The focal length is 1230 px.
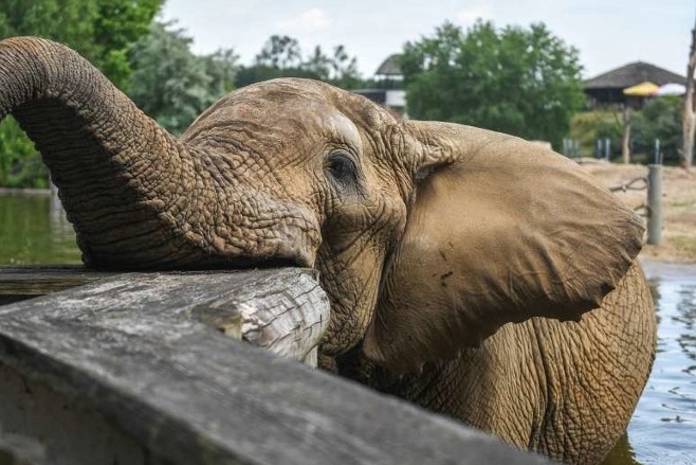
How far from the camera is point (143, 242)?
362cm

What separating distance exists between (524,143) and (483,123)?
54042mm

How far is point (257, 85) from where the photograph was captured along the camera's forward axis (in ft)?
14.3

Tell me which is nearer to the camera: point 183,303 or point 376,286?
point 183,303

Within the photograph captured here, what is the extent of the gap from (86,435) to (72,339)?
0.17 metres

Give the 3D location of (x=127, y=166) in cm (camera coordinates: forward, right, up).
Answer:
(348, -63, 19)

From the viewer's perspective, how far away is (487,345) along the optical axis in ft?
16.1

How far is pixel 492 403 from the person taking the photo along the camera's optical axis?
4835 mm

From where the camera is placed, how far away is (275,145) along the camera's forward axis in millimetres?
4108

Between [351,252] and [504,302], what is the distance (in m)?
0.57

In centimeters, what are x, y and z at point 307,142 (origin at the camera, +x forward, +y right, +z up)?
(421, -14, 31)

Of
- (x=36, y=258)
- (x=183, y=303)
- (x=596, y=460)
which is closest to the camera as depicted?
(x=183, y=303)

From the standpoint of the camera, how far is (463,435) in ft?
5.08

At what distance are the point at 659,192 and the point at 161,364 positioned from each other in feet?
55.2

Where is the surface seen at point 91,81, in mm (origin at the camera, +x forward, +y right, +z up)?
(3393, -711, 420)

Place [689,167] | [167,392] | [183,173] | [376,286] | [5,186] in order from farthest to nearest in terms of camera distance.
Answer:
[5,186] → [689,167] → [376,286] → [183,173] → [167,392]

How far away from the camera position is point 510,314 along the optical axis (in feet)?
14.6

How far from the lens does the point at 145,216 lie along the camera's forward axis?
3569 mm

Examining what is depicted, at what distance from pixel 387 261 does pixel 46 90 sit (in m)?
1.67

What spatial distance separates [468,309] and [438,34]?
5841cm

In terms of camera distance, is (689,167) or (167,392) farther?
(689,167)

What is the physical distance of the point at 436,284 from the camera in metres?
4.45
